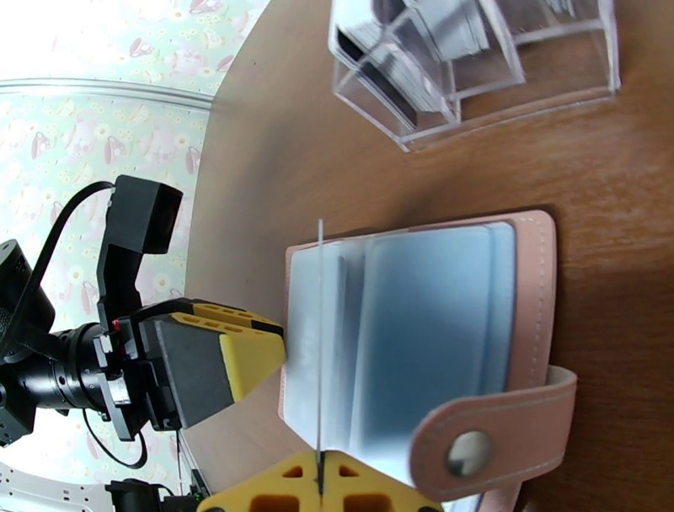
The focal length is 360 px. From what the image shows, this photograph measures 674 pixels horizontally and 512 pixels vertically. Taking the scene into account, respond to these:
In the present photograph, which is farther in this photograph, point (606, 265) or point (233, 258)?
point (233, 258)

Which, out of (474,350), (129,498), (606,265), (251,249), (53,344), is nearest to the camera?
(606,265)

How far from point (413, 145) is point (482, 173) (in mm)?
39

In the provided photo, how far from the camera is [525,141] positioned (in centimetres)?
9.0

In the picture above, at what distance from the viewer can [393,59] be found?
0.085 metres

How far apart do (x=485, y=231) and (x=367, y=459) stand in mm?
102

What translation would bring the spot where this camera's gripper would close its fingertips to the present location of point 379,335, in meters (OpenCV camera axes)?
(0.017, -0.027, 0.047)

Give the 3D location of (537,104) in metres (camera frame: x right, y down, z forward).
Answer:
(0.064, -0.054, 0.084)

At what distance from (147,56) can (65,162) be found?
28.9cm

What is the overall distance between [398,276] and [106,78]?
2.668 feet

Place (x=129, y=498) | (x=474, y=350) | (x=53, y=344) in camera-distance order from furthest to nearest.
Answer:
(x=129, y=498) → (x=53, y=344) → (x=474, y=350)

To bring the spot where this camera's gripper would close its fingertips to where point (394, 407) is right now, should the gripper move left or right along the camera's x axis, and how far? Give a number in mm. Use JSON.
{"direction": "right", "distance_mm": 22}

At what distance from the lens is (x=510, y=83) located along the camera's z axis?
0.080m

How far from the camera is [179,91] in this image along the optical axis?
664mm

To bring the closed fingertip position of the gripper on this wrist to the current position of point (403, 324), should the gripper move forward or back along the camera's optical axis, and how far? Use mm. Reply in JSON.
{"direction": "forward", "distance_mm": 36}

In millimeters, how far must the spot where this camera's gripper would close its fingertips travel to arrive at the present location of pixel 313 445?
85

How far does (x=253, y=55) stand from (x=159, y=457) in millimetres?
805

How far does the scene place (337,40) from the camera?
0.080 meters

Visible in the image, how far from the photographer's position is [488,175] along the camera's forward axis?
0.338ft

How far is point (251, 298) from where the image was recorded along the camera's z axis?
0.290 metres

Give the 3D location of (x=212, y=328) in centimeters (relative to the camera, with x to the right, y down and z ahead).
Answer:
(-5.9, 2.5, 17.1)

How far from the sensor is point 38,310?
15.7cm

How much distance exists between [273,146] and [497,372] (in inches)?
9.90

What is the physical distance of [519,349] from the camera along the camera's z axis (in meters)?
0.087

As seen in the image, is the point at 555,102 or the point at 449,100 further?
the point at 449,100

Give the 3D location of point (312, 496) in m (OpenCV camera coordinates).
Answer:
(-0.004, 0.047, 0.066)

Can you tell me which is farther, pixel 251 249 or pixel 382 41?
pixel 251 249
